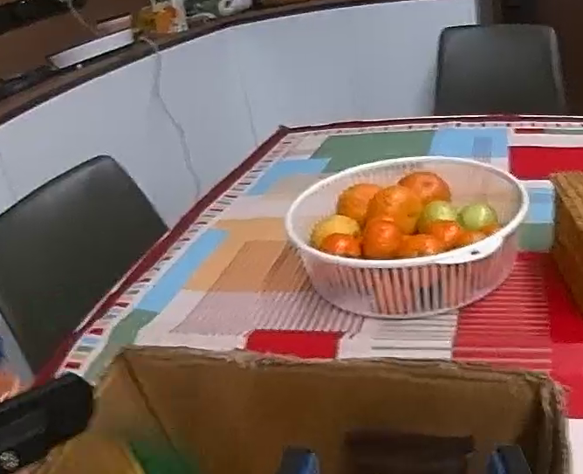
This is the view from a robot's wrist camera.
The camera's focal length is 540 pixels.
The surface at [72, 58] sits 133.5 centimetres from the camera.
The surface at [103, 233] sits 94.7 centimetres from the camera.
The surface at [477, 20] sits 172.2 centimetres from the camera.
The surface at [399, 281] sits 47.4 centimetres from the camera.
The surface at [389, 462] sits 23.8 centimetres from the camera.
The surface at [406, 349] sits 46.4 centimetres from the camera.
